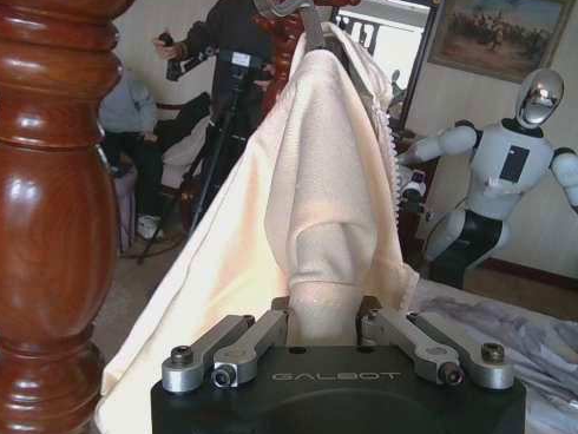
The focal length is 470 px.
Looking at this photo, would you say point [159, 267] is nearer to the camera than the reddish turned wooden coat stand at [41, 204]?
No

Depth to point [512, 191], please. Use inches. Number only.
72.0

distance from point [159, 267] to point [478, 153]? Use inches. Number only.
68.9

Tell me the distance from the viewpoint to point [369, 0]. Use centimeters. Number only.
310.4

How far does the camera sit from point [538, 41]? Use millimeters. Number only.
3047

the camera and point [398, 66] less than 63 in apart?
No

